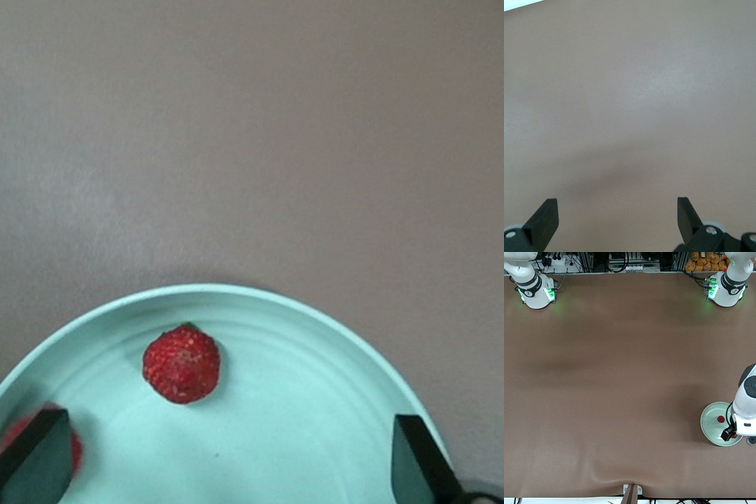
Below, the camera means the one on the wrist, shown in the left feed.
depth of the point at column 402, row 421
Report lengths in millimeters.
Approximately 143 mm
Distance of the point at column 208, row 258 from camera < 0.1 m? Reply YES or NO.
NO
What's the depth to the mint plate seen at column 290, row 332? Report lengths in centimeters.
Approximately 23.1 cm
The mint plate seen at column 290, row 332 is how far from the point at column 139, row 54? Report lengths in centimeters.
Approximately 15.3 cm
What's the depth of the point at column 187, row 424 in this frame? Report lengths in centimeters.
Approximately 23.5 cm
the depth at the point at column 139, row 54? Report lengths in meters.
Approximately 0.267 m
